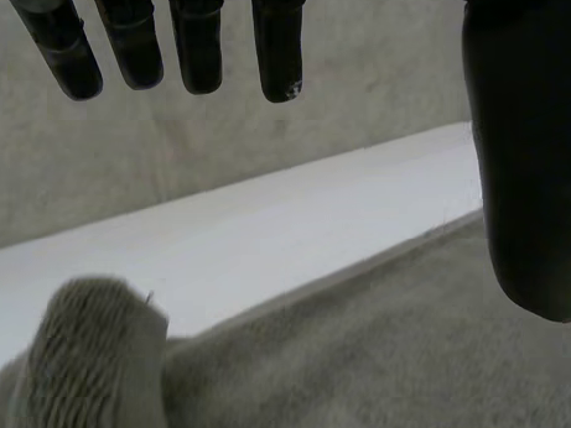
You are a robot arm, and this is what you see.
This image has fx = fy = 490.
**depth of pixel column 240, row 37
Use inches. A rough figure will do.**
29 inches.

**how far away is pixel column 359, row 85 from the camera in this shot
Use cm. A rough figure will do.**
87 centimeters.

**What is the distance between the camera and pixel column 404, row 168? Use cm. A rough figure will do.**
68 centimeters.

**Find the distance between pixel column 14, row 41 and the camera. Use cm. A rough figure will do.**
58 centimeters.

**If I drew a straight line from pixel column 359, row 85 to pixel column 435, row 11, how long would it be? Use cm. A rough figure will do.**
23 centimeters.

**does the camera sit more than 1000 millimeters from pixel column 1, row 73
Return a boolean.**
False

